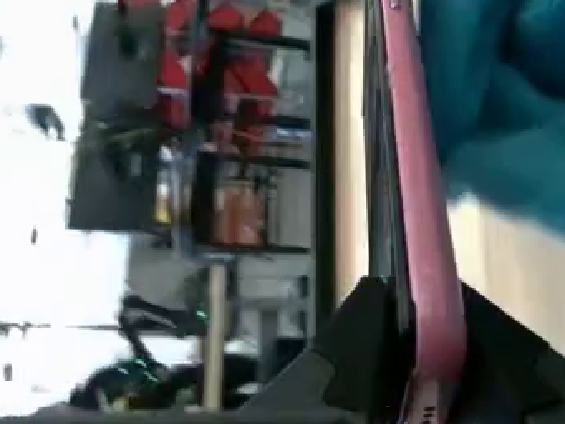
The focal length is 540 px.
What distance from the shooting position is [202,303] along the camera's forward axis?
2566 millimetres

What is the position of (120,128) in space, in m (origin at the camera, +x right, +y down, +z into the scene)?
(-0.866, -0.456, 3.068)

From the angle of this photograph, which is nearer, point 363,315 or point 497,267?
point 363,315

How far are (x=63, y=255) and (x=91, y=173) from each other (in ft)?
3.238

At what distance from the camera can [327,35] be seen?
0.520 metres

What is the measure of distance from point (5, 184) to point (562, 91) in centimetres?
418.7

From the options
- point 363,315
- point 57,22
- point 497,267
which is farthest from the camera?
point 57,22

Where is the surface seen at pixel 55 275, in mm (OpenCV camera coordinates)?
(-1459, 416, 3745)

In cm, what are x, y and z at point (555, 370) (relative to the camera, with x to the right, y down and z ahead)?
(3.4, 2.0, 6.3)

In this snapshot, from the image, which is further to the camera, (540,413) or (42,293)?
(42,293)

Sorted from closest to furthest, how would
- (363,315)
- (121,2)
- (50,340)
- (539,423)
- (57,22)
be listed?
(539,423) < (363,315) < (121,2) < (50,340) < (57,22)

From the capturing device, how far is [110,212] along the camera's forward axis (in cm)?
301.6

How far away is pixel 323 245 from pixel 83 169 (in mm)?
2775

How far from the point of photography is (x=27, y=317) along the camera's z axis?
3.712m

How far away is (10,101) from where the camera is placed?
4.002m

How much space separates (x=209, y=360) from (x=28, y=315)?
6.019ft

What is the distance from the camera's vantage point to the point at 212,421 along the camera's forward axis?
0.036 meters

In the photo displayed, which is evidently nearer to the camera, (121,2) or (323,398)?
(323,398)

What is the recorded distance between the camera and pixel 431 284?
0.255 feet

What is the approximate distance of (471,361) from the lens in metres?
0.075

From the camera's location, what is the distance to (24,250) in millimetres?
3798

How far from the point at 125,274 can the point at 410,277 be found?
146.85 inches

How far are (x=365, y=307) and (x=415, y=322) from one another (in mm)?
14
